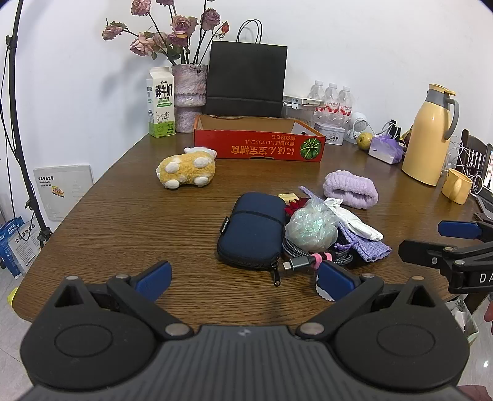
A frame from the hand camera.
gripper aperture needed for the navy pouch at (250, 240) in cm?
7.2

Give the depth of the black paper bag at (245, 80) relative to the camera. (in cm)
67.7

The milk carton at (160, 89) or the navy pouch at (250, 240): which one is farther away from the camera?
milk carton

